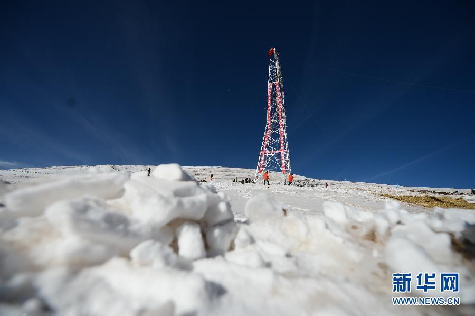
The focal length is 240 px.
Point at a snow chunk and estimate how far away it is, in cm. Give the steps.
Position in the image: (63, 192)
Opposite edges: (6, 203), (127, 178)
Size in the image = sqrt((127 - 6)^2 + (203 - 178)^2) = 124 px
Actual size ≈ 22.0 cm
Distance = focal length * actual size / size in the image = 240 * 22.0 / 124 = 42.6 cm
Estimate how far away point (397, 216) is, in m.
0.559
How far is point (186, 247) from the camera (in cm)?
42.9
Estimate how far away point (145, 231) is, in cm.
40.4
